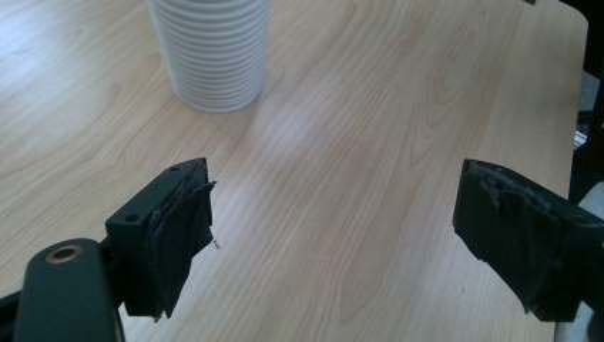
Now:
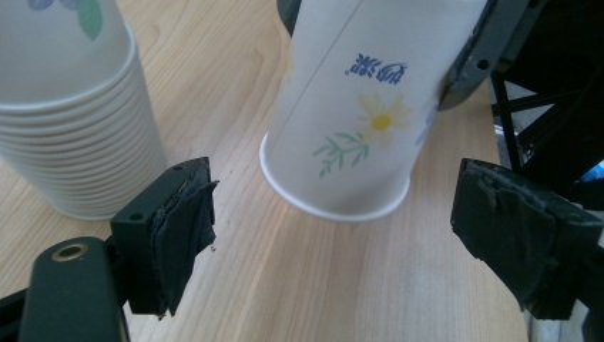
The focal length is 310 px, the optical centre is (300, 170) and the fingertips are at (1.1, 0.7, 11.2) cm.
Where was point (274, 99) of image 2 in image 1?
[360, 45]
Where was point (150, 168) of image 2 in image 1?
[254, 76]
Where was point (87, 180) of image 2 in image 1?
[208, 70]
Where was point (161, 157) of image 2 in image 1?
[262, 71]
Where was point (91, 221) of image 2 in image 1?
[203, 111]
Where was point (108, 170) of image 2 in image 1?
[227, 66]
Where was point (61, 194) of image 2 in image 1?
[185, 77]
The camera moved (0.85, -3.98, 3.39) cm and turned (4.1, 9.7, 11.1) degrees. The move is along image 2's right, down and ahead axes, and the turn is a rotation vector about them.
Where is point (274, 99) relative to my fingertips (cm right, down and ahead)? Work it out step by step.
Match in image 1: (360, 45)
Lens distortion: small
With the camera's turn undone = (360, 45) rotated by (-4.1, -9.7, -11.1) degrees = (284, 67)
Disparity in y = 67 - 99 = -32 px
Pixels from centre = 67 - 170 = -103 px
Depth = (focal length · move down - pixels from centre · move ahead) / disparity = (310 · (-3.98) - (-103) · 3.39) / (-32) = (-1233.8 - (-349.17)) / (-32) = -884.63 / (-32) = 27.6 cm
Right of the camera = (x - centre x) · depth / focal length = (274 - 300) · 27.6 / 310 = -2.3 cm
Down from the camera = (y - centre y) · depth / focal length = (99 - 170) · 27.6 / 310 = -6.3 cm
From the fingertips = (right, down, depth) - fingertips = (-2.3, -6.3, 27.6) - (1.1, 0.7, 11.2) = (-3.4, -7.0, 16.4) cm
If I closed now, would that point be between the fingertips? no
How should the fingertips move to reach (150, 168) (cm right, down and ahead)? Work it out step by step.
Match in image 1: (254, 76)
Lens distortion: small
With the camera's turn undone = (254, 76) rotated by (-4.1, -9.7, -11.1) degrees = (184, 112)
Disparity in y = 112 - 168 = -56 px
Pixels from centre = 112 - 170 = -58 px
Depth = (focal length · move down - pixels from centre · move ahead) / disparity = (310 · (-3.98) - (-58) · 3.39) / (-56) = (-1233.8 - (-196.62)) / (-56) = -1037.18 / (-56) = 18.5 cm
Right of the camera = (x - centre x) · depth / focal length = (150 - 300) · 18.5 / 310 = -9.0 cm
Down from the camera = (y - centre y) · depth / focal length = (168 - 170) · 18.5 / 310 = -0.1 cm
From the fingertips = (right, down, depth) - fingertips = (-9.0, -0.1, 18.5) - (1.1, 0.7, 11.2) = (-10.1, -0.8, 7.3) cm
If I closed now, would that point be between the fingertips? no
